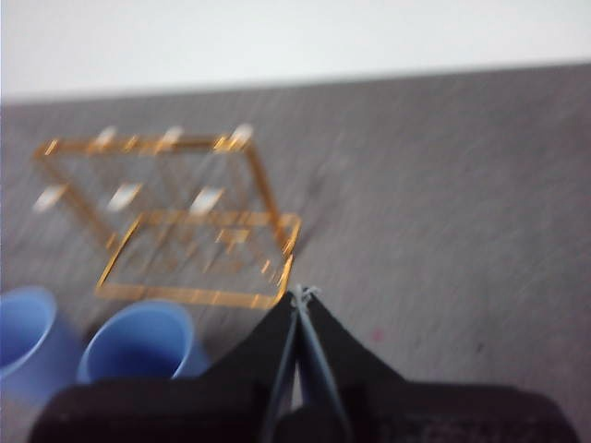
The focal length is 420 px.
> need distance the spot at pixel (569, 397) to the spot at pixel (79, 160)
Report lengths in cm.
approx 73.0 cm
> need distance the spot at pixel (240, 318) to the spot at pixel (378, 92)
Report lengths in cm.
approx 45.0 cm
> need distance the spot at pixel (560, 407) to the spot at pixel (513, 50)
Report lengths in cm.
approx 57.1 cm
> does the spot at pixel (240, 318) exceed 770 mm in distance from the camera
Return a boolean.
False
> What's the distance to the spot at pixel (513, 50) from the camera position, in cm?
68.0 cm from the camera.
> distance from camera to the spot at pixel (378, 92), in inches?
Its depth is about 27.2 in.
